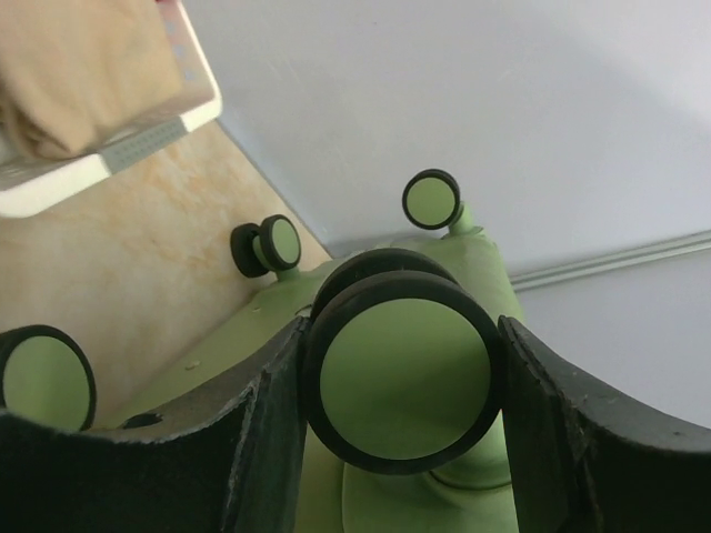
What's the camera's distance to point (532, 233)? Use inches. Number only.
33.1
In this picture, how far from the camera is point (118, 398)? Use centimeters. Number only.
30.5
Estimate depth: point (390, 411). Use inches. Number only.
4.8
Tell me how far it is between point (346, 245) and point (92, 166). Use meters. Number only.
0.618
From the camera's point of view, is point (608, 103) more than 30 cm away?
yep
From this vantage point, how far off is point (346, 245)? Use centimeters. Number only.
81.3
